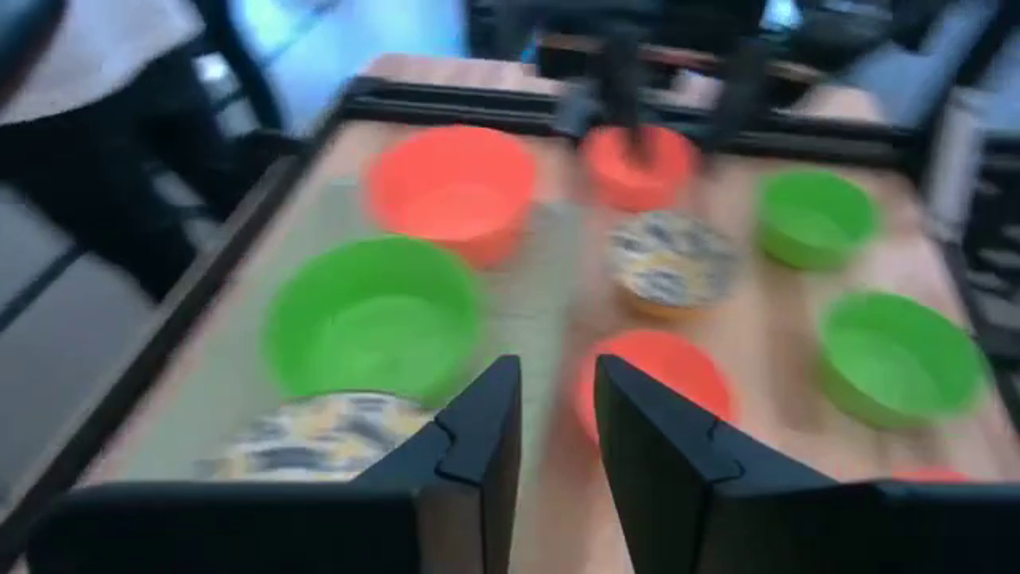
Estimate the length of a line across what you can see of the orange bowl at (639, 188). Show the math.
Real size ~ 11.4 cm
Edge pixels: (588, 169), (692, 169)
Apparent size = 692 - 588 = 104 px
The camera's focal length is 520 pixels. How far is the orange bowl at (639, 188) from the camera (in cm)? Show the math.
Distance = focal length * real size / apparent size = 520 * 11.4 / 104 = 57.0 cm
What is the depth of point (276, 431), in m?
0.243
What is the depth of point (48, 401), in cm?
135.3
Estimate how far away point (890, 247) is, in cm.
53.8
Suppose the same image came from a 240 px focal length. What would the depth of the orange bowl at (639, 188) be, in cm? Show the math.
Distance = focal length * real size / apparent size = 240 * 11.4 / 104 = 26.3 cm
